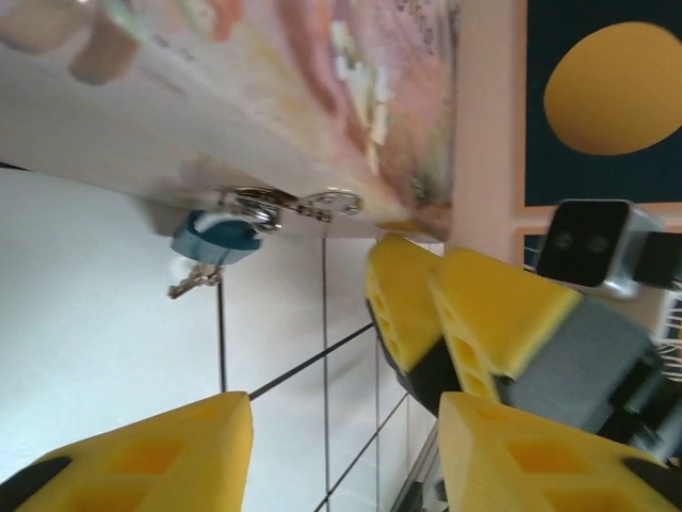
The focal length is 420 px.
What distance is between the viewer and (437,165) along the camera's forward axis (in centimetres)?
16.7

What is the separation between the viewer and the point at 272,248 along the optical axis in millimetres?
220

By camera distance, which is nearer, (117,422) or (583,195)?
(117,422)

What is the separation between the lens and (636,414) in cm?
14.1

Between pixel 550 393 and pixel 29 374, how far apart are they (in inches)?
5.77

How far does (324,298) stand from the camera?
276 mm

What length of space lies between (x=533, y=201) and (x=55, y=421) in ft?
2.104

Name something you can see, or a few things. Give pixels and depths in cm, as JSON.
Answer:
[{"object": "small key", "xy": [195, 281], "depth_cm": 16.8}, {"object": "blue padlock", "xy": [216, 236], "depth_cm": 14.3}]

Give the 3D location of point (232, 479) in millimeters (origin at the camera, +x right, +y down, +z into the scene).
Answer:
(-20, 42, 80)

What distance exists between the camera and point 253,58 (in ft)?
0.230

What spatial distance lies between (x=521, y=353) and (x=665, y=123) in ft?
2.023

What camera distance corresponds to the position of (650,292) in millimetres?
177

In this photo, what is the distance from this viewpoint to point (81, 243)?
127 millimetres

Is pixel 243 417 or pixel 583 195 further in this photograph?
pixel 583 195

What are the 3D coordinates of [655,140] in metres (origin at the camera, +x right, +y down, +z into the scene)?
(0.425, -0.158, 0.559)

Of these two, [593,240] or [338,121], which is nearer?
[338,121]

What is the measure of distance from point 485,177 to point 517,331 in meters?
0.574

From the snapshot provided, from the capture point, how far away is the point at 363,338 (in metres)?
0.341
